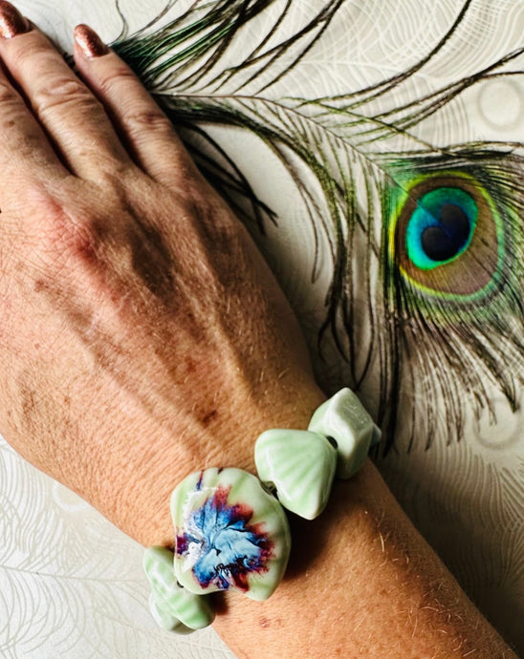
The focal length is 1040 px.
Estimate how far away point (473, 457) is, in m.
0.323
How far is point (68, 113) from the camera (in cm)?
33.4
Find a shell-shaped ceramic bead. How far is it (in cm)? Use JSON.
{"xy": [229, 534], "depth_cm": 26.6}
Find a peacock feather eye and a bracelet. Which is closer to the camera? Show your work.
Peacock feather eye: at (447, 236), depth ≈ 32.8 cm
Bracelet: at (252, 513), depth ≈ 26.6 cm
Comparison: 26.6 < 32.8
Closer to the camera: bracelet
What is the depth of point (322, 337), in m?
0.332
